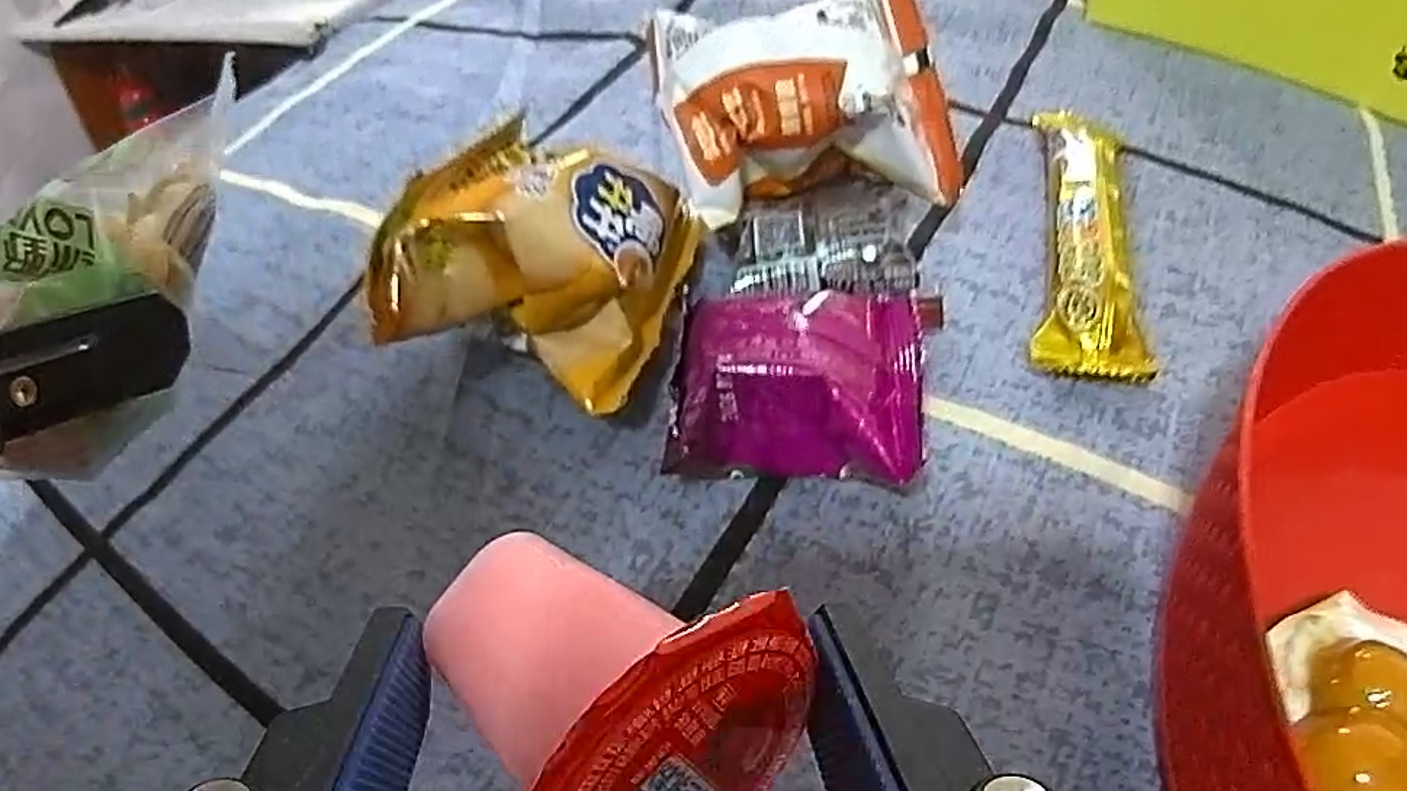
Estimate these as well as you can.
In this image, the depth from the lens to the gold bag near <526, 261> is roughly 0.217 m.
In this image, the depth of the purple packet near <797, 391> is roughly 0.198 m.
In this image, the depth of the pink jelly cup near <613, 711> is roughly 0.085 m.
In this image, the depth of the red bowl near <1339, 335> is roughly 0.178 m.
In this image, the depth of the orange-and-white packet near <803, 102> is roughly 0.241 m.
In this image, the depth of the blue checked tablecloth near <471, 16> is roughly 0.467 m.
